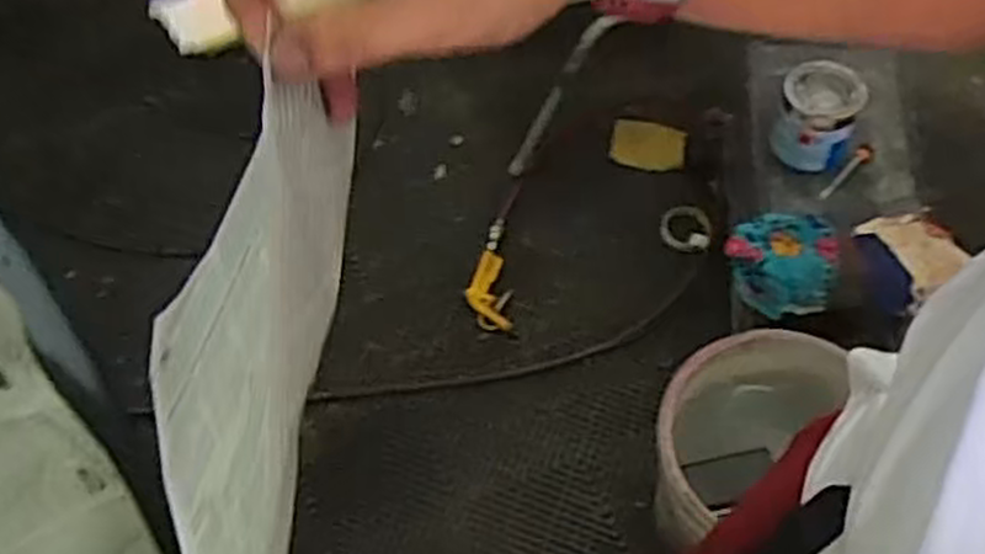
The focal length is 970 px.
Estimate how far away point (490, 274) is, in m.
1.671
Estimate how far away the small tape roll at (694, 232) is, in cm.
175.0
